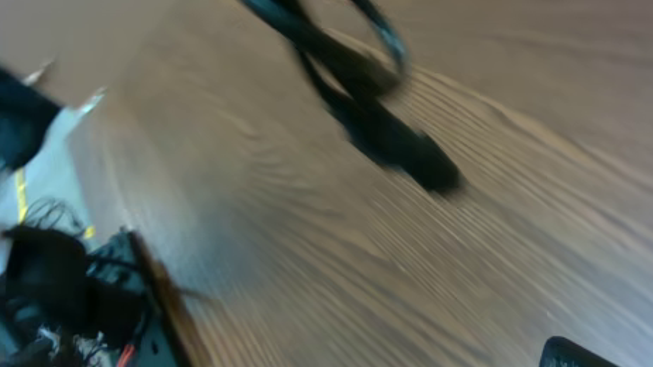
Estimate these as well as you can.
Input: Depth to pixel (185, 7), please.
Output: 85.6 centimetres
Input: Guess how far pixel (177, 304) is from the lens.
Output: 47.9 centimetres
Input: Need depth of pixel (326, 146) from the camera.
Output: 47.9 centimetres
Input: Distance of pixel (377, 364) from the lens?
Output: 33.8 centimetres
Input: What depth would a depth sensor at the camera report for pixel (577, 192)?
Output: 32.6 centimetres
Input: Could you estimate how far pixel (74, 314) is from the camera?
Output: 37.6 centimetres
Input: From this vantage point, how far off is pixel (608, 246)?
Output: 30.0 centimetres
